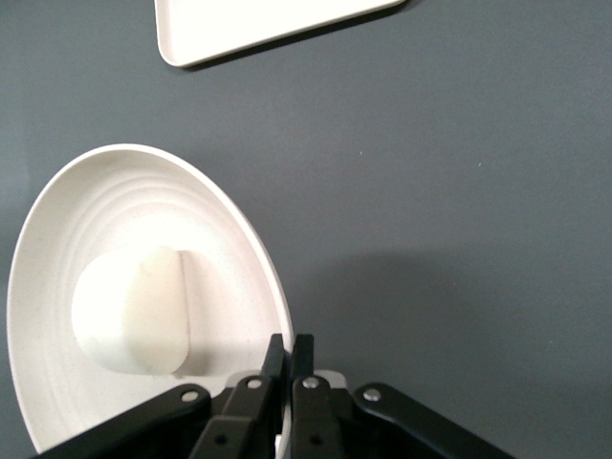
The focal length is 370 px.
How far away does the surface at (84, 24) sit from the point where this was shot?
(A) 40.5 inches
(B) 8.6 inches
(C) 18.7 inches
(C)
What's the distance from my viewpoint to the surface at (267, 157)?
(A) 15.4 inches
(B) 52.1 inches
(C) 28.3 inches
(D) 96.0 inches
(A)
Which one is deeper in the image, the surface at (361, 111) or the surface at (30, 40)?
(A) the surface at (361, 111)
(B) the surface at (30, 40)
(B)
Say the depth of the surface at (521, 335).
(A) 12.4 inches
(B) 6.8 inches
(A)
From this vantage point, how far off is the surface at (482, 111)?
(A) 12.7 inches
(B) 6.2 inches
(A)
